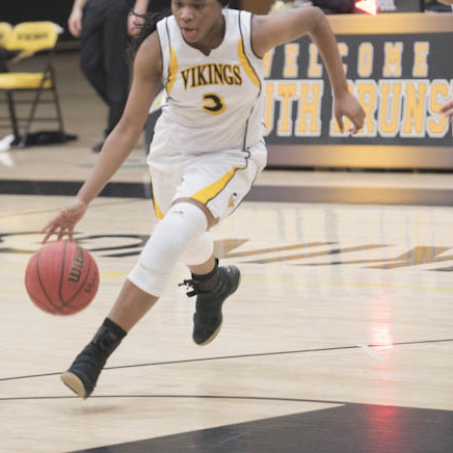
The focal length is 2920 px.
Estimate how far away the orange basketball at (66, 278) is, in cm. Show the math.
Opposite edges: (61, 239), (61, 316)
True size ≈ 24.1 cm
Apparent size = 316 - 239 = 77 px
Distance = focal length × true size / apparent size = 2920 × 24.1 / 77 = 913.9 cm
